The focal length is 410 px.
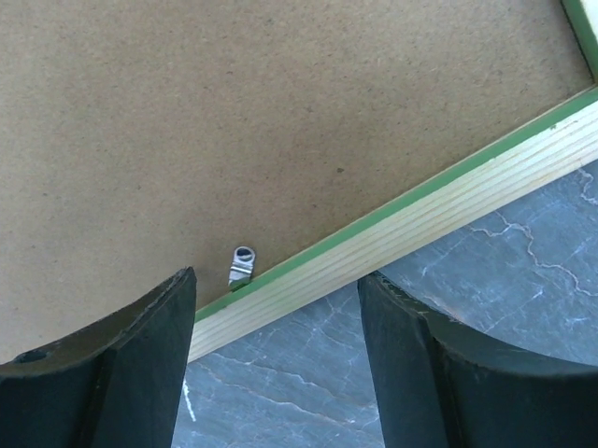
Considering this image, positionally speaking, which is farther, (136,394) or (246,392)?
(246,392)

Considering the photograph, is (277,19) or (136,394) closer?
(136,394)

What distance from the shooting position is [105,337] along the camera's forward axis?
8.2cm

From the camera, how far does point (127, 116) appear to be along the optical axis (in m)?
0.134

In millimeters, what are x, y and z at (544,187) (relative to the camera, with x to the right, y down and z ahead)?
(80, -12, 134)

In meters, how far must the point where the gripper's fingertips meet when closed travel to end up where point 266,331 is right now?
0.045

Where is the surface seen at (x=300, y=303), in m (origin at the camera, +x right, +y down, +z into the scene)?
(0.000, 0.032, 0.162)

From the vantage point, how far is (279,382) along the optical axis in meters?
0.199

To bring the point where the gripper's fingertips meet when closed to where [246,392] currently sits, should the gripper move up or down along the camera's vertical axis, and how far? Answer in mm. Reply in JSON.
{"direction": "down", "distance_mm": 68}

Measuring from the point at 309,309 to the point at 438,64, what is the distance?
0.105 metres

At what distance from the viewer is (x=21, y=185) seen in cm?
15.3

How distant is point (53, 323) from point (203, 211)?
10.9 cm

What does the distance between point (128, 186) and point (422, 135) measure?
0.106m

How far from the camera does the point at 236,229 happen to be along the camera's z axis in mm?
155

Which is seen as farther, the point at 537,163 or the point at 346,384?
the point at 346,384

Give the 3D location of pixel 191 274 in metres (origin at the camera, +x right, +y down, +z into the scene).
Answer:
(-0.037, 0.017, 0.136)

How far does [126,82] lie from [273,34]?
0.050 metres

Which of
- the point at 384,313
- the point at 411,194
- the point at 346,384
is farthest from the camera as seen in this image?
the point at 346,384

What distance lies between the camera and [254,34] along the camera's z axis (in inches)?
4.56

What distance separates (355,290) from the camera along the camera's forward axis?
0.164 metres

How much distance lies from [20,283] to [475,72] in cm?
20.4

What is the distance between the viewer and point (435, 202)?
0.438 feet

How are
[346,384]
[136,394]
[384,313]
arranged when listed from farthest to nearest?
[346,384], [384,313], [136,394]

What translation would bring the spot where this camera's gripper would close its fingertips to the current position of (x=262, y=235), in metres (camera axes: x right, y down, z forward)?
(-0.007, -0.014, 0.006)

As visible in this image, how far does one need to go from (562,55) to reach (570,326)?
0.105 m

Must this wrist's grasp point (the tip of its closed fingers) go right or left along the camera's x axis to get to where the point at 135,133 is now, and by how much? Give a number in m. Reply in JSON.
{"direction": "left", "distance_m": 0.049}

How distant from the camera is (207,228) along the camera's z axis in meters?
0.156
